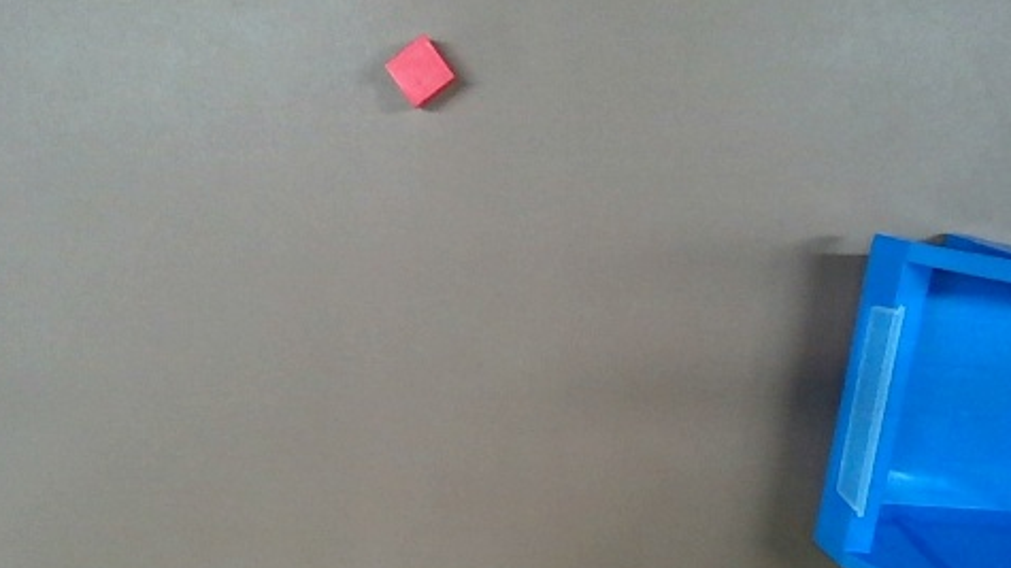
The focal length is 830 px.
Because of the blue bin seen at (1005, 460), which side of the frame is the risky lane, right or left?
right
If the blue bin seen at (1005, 460) were shoved to the right across the picture, would it head toward the middle or the edge?
the edge
